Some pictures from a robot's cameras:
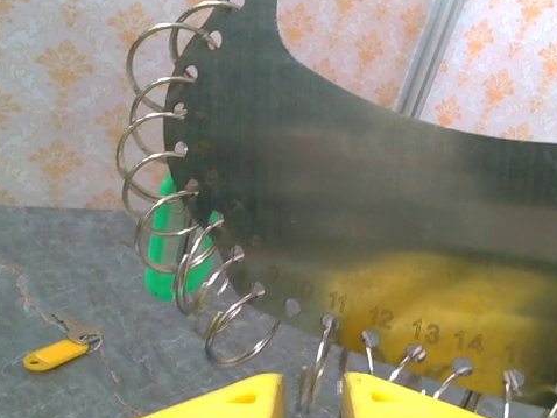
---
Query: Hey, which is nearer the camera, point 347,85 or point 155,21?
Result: Point 155,21
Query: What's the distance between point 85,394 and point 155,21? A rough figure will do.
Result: 449 mm
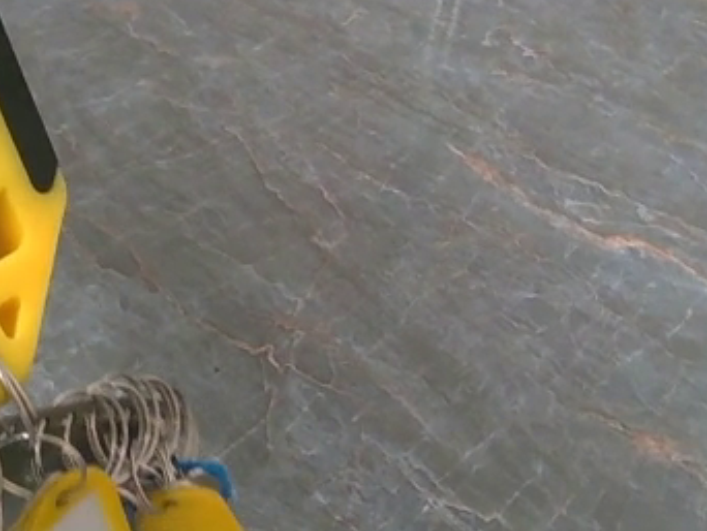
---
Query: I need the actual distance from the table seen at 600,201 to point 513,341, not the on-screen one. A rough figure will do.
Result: 112 mm
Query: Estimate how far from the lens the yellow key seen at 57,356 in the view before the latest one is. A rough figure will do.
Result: 355 mm
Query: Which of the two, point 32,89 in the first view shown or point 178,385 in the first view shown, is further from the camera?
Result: Point 32,89 in the first view shown
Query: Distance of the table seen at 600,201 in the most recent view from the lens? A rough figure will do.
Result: 415 mm
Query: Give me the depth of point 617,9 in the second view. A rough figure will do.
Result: 562 mm
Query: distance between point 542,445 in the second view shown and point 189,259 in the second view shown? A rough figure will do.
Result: 164 mm
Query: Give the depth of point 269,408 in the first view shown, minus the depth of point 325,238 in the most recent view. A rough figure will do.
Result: -297 mm
